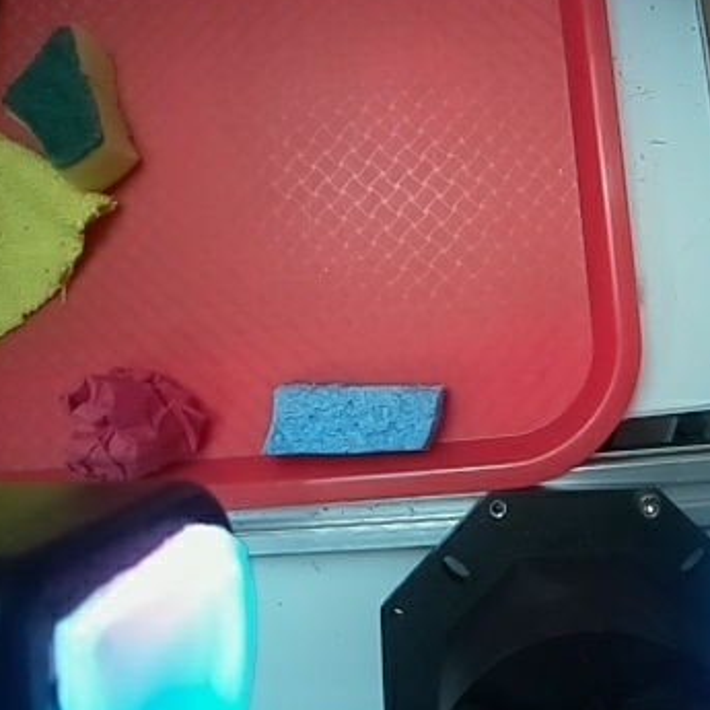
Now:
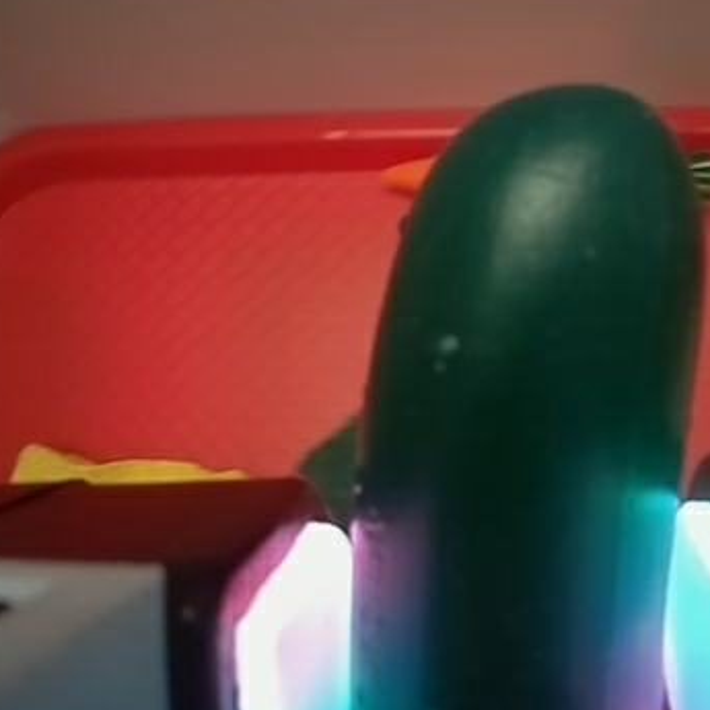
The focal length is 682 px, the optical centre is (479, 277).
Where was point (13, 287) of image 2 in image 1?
out of view
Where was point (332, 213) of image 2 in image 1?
out of view
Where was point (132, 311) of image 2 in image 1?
out of view
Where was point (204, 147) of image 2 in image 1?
out of view
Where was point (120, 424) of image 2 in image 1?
out of view
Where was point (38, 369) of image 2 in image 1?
out of view
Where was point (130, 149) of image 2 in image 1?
out of view
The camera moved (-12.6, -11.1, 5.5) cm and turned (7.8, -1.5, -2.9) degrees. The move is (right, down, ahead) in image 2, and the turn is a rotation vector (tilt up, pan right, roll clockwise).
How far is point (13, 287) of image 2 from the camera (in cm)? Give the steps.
Same point in image 1: out of view, so can't triangulate
Depth ≈ 28.2 cm
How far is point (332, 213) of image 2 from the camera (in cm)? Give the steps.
Same point in image 1: out of view, so can't triangulate
Depth ≈ 28.5 cm
